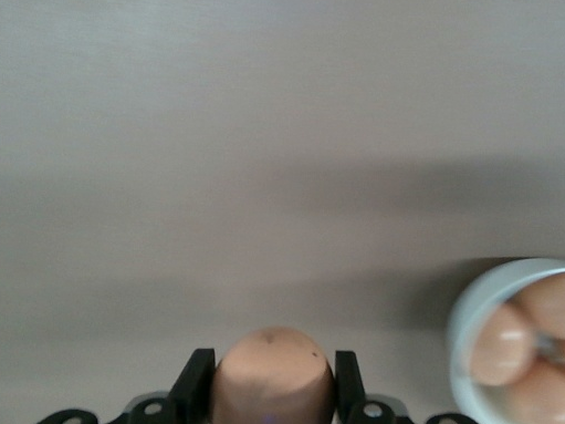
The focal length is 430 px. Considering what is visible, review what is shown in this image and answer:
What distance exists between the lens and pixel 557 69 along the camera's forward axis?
237 millimetres

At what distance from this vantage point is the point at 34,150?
264mm

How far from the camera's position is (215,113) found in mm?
253

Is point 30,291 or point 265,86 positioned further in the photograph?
point 30,291

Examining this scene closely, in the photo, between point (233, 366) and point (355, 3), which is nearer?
point (233, 366)

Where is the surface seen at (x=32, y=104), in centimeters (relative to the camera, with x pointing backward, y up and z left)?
(-25.7, 6.3, 14.6)

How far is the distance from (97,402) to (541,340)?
29.9cm

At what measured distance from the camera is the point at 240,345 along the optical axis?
0.15 m

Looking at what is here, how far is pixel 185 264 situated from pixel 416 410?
0.19 m

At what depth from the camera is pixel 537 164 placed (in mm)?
251

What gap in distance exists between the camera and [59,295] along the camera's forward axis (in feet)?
0.94

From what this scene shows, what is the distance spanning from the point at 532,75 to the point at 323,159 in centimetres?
12.9

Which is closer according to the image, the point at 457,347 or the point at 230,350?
the point at 230,350

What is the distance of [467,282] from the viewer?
0.890 feet

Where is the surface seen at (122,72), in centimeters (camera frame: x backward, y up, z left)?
(-25.0, 8.0, 9.2)

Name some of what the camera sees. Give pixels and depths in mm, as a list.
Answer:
- egg [274, 385]: 137 mm
- bowl [551, 352]: 248 mm

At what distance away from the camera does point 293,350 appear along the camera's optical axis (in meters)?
0.15

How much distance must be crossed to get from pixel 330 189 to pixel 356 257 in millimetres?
47
